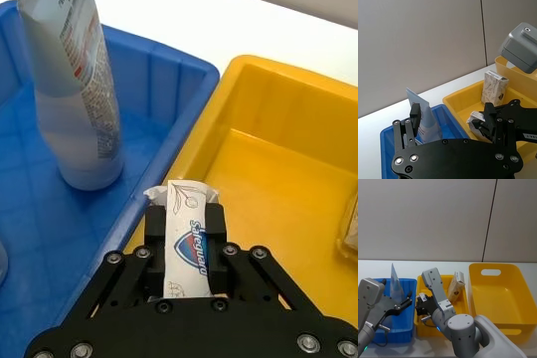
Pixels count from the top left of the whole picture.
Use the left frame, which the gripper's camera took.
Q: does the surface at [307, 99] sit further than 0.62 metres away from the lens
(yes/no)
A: no
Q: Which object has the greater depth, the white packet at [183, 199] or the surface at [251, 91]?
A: The surface at [251, 91] is deeper.
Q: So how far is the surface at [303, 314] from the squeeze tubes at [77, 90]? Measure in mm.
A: Best guess: 136 millimetres.
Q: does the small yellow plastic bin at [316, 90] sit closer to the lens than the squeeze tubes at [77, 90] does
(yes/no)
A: no
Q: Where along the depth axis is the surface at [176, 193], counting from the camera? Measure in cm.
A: Roughly 17.4 centimetres from the viewpoint.
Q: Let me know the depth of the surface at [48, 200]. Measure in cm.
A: Somewhere near 26.6 centimetres.
